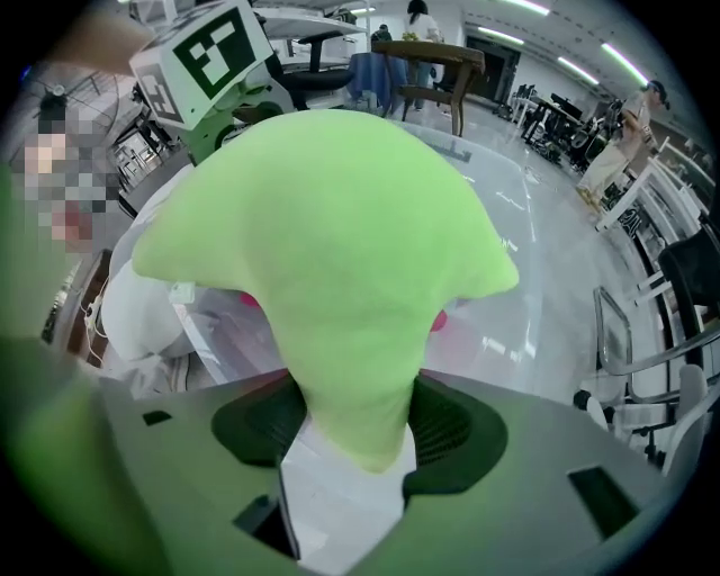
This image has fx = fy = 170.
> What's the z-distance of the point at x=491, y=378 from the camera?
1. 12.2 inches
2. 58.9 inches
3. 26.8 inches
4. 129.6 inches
1. 12.2 inches
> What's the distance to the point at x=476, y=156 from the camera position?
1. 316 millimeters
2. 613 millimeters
1. 316 millimeters
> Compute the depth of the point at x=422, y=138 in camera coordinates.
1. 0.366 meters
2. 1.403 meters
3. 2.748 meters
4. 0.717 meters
1. 0.366 meters
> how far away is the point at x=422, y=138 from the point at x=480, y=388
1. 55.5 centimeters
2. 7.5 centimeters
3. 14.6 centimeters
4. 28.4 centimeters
1. 55.5 centimeters
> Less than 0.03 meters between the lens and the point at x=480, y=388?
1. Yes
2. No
2. No
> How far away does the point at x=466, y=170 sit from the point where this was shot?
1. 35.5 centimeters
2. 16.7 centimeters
1. 35.5 centimeters
